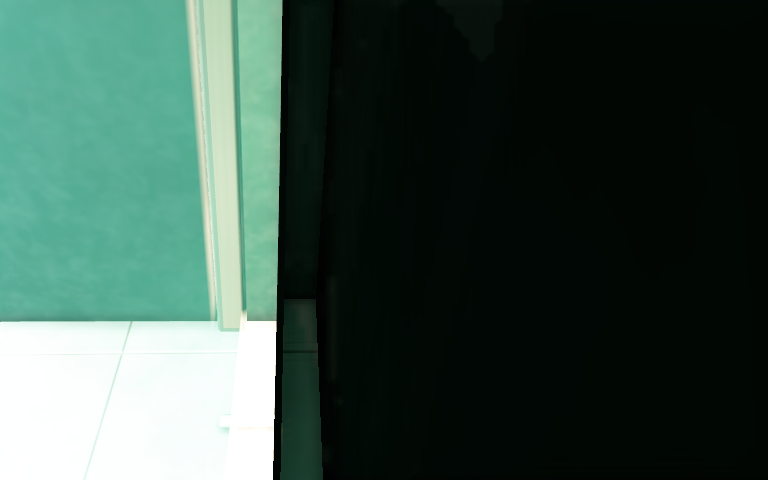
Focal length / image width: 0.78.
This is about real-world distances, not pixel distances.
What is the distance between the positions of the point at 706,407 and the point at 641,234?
0.131 feet

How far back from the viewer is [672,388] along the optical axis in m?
0.125

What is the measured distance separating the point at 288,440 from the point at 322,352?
18.5cm

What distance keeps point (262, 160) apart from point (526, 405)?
1060 mm

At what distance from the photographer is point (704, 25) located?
118 mm

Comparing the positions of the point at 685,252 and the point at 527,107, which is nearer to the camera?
the point at 685,252

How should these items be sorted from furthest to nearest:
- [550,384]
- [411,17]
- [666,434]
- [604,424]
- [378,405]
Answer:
[378,405]
[411,17]
[550,384]
[604,424]
[666,434]

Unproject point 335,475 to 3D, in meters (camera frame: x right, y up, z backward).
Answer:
(-0.071, -0.347, -0.889)

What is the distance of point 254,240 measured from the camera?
131.4 cm

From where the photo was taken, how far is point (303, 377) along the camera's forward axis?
1.338 m

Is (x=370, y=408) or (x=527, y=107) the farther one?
(x=370, y=408)

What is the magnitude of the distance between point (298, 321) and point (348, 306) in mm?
745

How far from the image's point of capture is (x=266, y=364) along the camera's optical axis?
4.448 ft

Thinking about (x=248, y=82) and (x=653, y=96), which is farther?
(x=248, y=82)

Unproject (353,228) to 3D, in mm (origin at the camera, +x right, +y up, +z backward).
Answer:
(-36, 14, -719)

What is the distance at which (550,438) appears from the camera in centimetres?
18.1

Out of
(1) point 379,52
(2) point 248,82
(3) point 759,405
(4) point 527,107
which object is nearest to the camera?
(3) point 759,405

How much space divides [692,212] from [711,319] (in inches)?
0.84

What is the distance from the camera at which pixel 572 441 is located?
0.550 feet

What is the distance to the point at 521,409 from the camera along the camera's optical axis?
0.204 meters

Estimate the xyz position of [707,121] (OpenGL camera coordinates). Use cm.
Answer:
(6.2, 2.3, -11.6)

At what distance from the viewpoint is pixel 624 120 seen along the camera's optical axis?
145mm

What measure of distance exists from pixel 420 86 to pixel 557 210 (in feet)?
0.690
